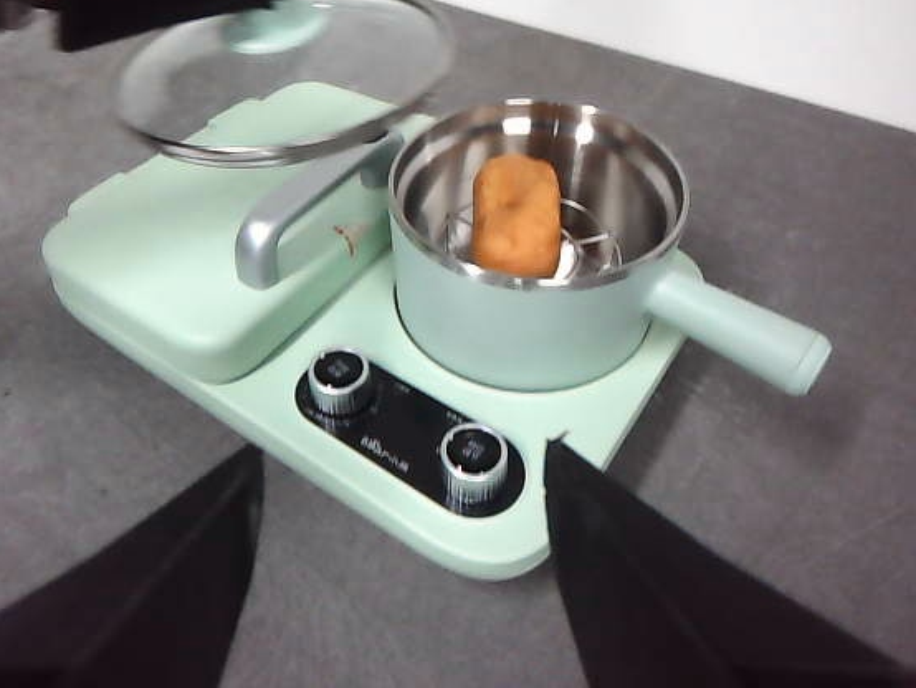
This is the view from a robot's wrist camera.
[INFO] jaw tips to the pot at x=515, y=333 forward along the gripper's pointing direction: 0.234 m
[INFO] jaw tips to the orange-brown cracked potato forward along the gripper's pointing direction: 0.286 m
[INFO] left or right from the jaws to the orange-brown cracked potato: right
[INFO] the pot lateral side vs the fingertips: right
